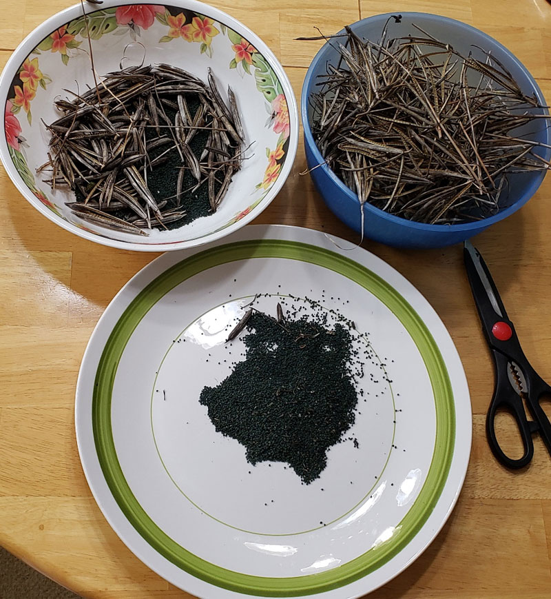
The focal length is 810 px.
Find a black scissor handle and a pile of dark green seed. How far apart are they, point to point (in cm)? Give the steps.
Black scissor handle: pixel (515, 410), depth ~ 62.2 cm
Pile of dark green seed: pixel (288, 393), depth ~ 61.1 cm
Offset in the image plane ~ 17.6 cm
Depth offset = 62.2 - 61.1 = 1.1 cm
Total distance = sqrt(offset in the image plane**2 + depth offset**2) = sqrt(17.6**2 + 1.1**2) = 17.6 cm
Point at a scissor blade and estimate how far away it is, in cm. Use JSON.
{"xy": [484, 279], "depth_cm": 64.0}
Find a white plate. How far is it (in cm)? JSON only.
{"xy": [211, 471], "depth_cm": 59.7}
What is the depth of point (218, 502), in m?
0.592
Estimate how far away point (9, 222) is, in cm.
62.8
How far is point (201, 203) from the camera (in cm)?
61.6
